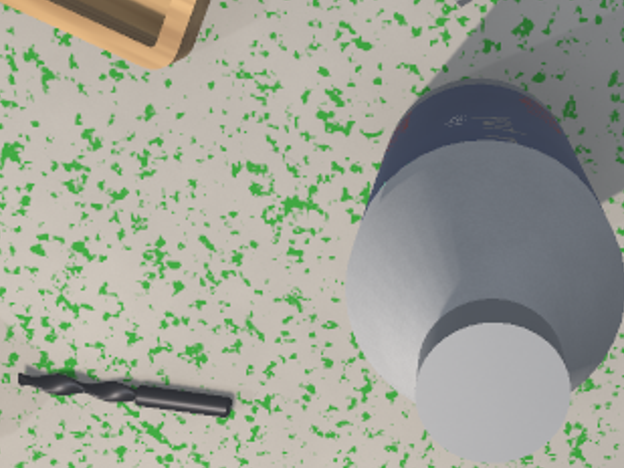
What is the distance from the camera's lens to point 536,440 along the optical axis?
0.622 feet

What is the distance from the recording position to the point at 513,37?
349 millimetres

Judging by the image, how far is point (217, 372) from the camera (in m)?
0.402

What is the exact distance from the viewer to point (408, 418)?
0.397 m

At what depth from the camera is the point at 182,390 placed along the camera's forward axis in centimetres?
40.6

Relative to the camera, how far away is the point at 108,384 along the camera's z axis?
40.6 centimetres

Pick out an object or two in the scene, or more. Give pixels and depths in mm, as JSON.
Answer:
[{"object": "bottle", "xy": [483, 257], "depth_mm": 211}]

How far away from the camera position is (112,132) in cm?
38.0
